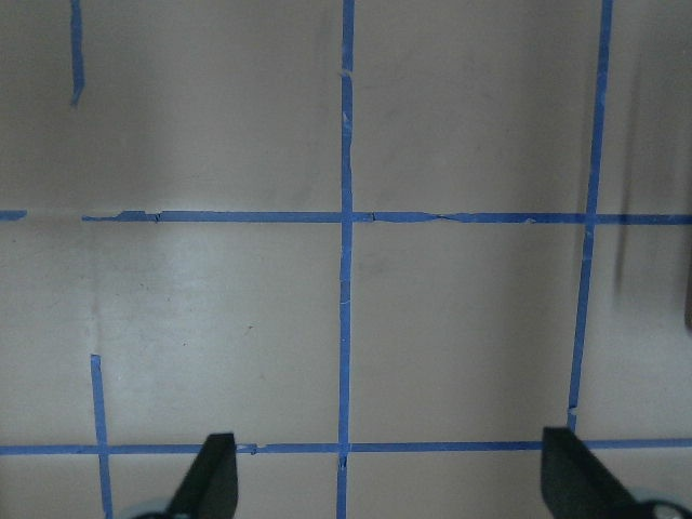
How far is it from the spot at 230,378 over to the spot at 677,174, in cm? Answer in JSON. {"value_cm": 48.5}
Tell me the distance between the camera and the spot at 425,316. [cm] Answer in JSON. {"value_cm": 50.1}
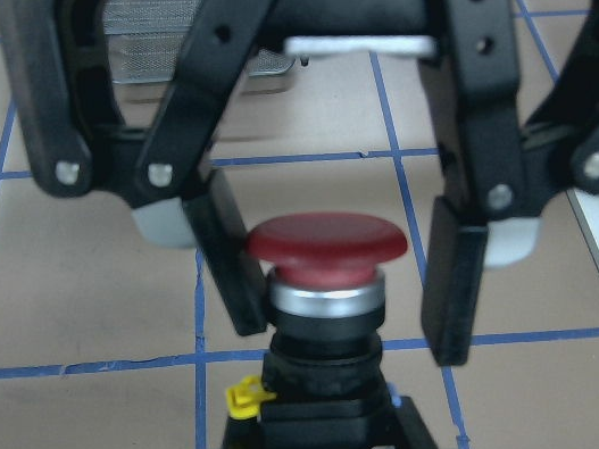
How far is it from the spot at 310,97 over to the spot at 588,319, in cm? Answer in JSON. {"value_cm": 41.2}
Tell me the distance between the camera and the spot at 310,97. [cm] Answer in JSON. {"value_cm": 68.9}
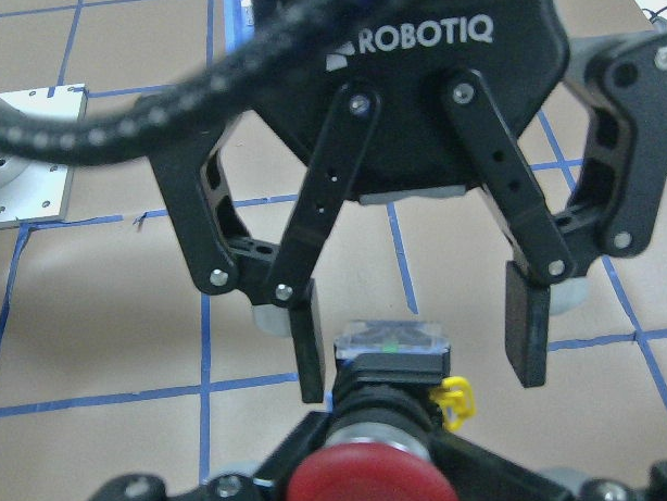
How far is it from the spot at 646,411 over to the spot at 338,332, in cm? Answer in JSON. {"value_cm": 32.7}
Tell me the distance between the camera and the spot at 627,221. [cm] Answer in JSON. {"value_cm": 13.9}
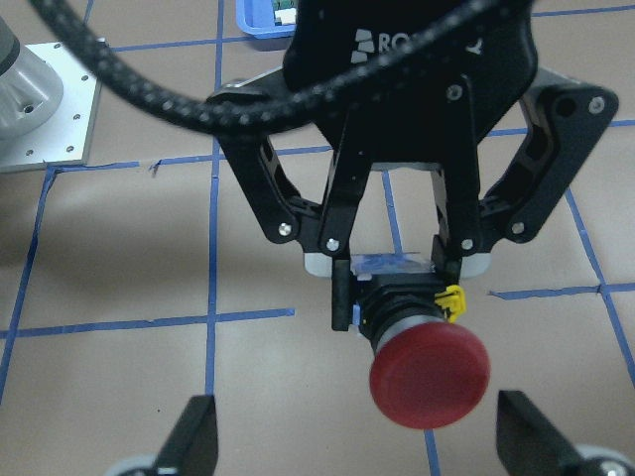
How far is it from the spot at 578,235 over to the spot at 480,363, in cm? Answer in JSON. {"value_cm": 52.6}
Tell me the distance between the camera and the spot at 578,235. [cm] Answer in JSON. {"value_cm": 58.6}
